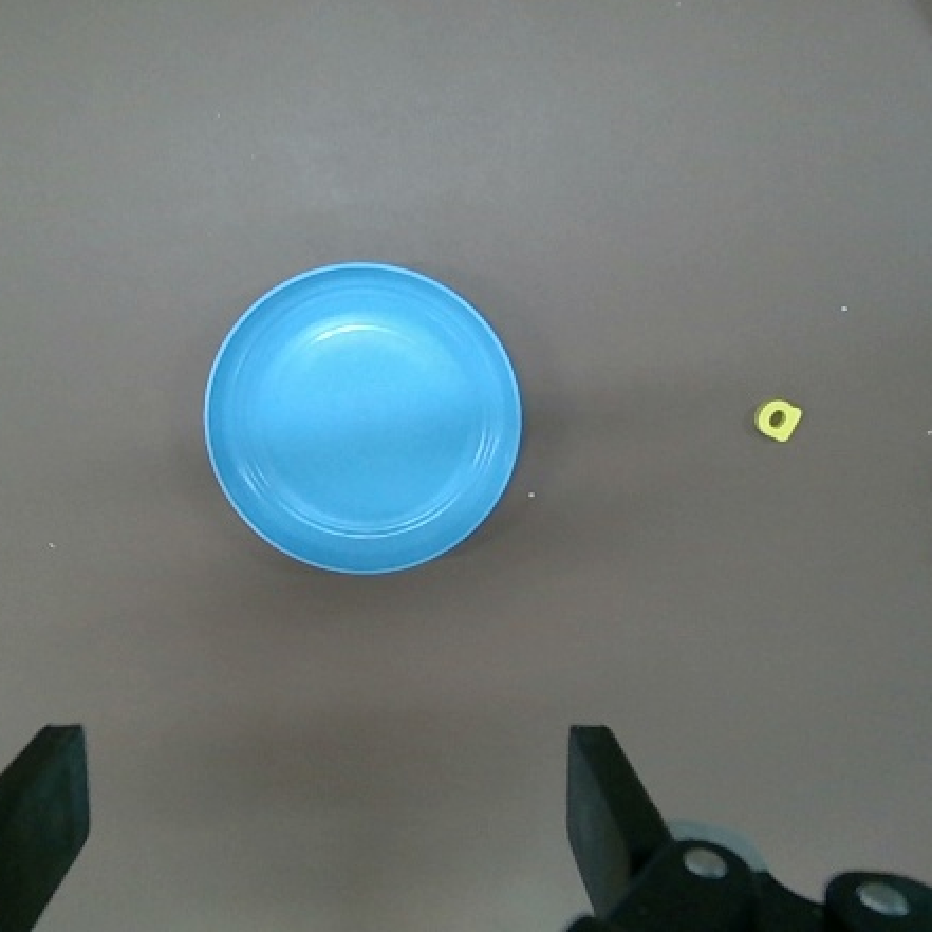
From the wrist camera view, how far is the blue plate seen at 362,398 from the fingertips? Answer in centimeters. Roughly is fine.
38
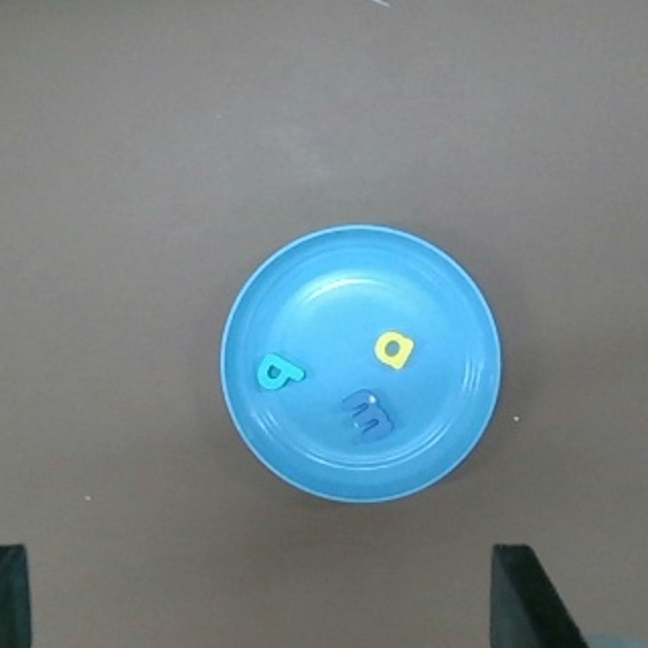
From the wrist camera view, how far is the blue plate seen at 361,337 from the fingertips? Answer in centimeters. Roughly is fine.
41
